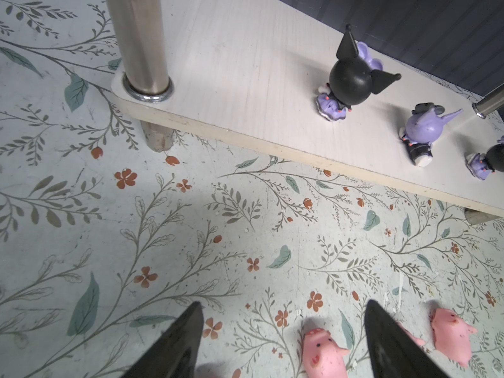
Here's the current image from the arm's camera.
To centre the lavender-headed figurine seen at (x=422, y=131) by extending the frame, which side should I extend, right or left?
right
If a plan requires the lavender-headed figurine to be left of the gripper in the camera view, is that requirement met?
no
